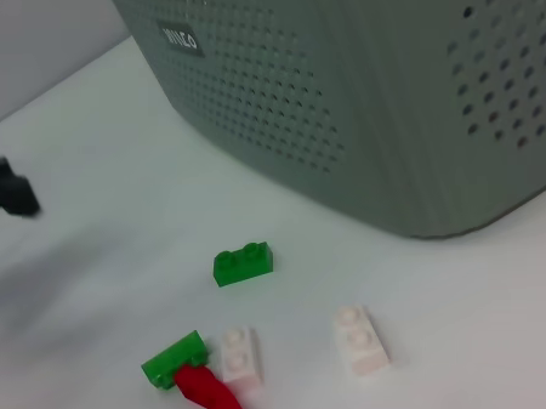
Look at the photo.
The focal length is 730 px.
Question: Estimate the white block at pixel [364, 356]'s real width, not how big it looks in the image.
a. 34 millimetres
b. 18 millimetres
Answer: b. 18 millimetres

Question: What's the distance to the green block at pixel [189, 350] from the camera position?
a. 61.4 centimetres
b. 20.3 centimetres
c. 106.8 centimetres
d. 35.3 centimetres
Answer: d. 35.3 centimetres

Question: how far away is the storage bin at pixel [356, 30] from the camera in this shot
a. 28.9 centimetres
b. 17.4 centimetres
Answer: a. 28.9 centimetres

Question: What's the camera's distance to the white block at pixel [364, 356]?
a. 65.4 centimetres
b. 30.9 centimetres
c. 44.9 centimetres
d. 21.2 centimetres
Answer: b. 30.9 centimetres

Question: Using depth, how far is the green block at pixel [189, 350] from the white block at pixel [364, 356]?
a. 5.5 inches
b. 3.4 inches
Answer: b. 3.4 inches

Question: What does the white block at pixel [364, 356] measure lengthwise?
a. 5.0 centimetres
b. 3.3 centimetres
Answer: b. 3.3 centimetres

